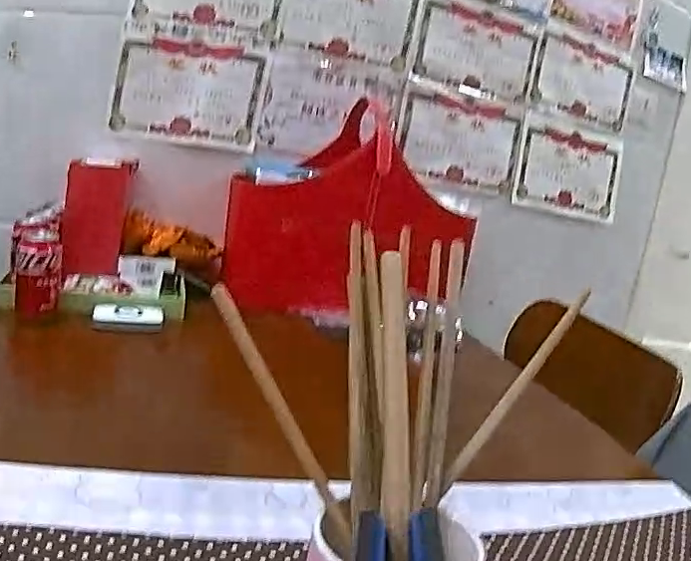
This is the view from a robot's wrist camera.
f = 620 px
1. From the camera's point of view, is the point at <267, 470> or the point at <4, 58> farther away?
the point at <4, 58>
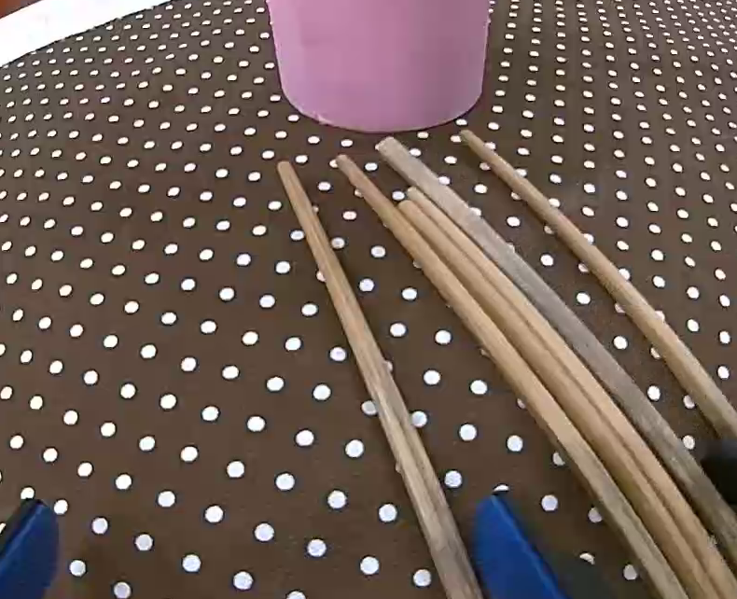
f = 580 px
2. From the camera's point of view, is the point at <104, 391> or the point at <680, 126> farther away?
the point at <680, 126>
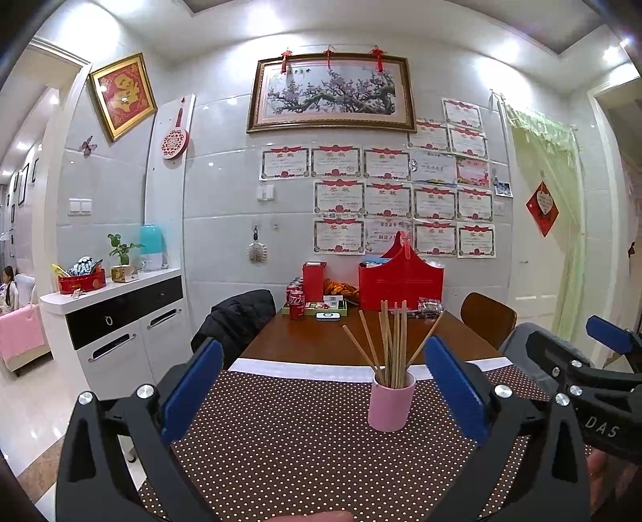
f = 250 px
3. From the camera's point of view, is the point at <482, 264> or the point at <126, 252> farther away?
the point at <482, 264>
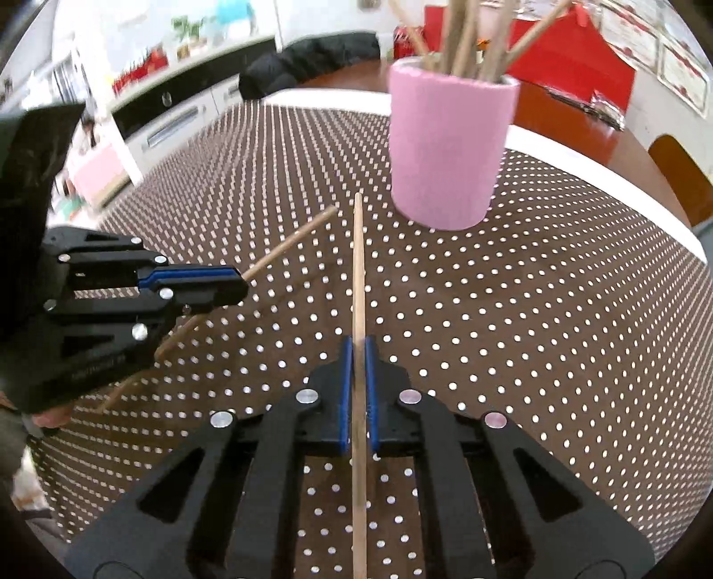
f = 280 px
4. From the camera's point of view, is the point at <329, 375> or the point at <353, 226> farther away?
the point at <353, 226>
